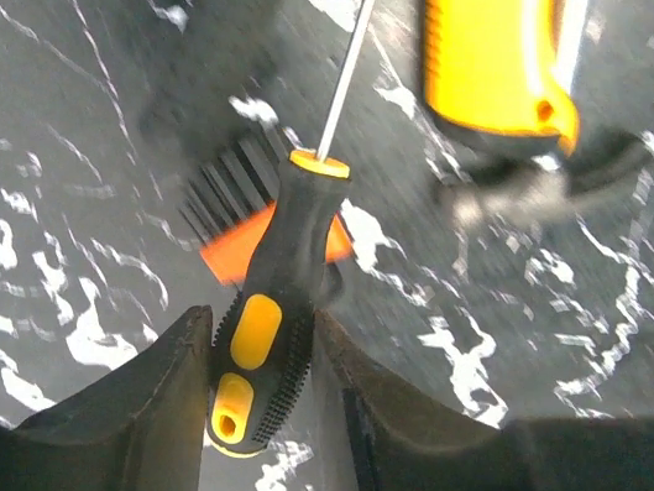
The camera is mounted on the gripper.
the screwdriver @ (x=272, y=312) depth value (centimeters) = 13
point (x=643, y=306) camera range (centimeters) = 24
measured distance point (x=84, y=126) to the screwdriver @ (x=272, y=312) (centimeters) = 9
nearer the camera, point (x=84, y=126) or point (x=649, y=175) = point (x=84, y=126)
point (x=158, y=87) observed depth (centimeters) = 16
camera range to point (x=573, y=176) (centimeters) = 20
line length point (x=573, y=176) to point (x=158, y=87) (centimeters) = 14
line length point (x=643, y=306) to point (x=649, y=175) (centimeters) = 7
